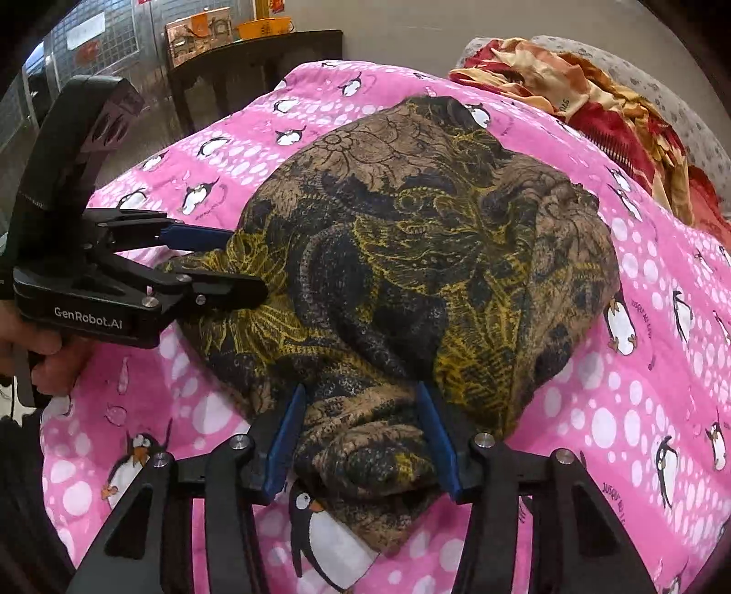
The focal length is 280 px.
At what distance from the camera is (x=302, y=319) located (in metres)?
0.126

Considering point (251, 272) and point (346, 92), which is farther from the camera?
point (346, 92)

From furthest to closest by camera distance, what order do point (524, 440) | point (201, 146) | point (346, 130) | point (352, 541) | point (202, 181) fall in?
point (201, 146)
point (202, 181)
point (346, 130)
point (524, 440)
point (352, 541)

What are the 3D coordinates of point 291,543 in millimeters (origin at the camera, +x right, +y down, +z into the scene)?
(-26, 85, 76)

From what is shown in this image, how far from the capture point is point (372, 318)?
0.118 m

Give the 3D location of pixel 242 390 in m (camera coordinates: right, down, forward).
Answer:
(-0.053, 0.034, 0.116)

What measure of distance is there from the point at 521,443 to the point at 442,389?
5.2 cm

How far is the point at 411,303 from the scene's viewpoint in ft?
0.365

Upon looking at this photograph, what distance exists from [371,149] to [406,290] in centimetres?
12.7

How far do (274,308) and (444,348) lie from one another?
82 mm

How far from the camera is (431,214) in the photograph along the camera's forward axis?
136mm

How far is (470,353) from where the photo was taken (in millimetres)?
98

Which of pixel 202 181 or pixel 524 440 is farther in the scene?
pixel 202 181

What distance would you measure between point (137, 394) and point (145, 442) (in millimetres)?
30

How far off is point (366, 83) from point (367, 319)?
362mm

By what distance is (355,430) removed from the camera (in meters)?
0.096

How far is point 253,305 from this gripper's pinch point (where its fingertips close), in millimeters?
70

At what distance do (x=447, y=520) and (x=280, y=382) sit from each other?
0.302 ft

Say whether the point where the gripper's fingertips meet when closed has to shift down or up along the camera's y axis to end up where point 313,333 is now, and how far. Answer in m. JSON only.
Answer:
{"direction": "up", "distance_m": 0.028}

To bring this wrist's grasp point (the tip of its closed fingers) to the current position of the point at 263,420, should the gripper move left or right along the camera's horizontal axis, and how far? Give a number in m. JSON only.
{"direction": "left", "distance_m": 0.034}

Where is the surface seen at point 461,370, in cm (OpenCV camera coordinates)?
(3.7, 2.1, 9.9)

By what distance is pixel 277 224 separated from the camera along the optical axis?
0.147 metres

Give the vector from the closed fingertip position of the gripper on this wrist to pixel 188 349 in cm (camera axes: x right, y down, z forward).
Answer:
(-9.7, -1.7, 0.4)

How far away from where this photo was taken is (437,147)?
0.183 meters

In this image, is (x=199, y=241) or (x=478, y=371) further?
(x=199, y=241)

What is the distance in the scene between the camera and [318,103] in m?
0.320

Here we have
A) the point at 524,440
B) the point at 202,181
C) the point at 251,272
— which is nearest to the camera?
the point at 524,440
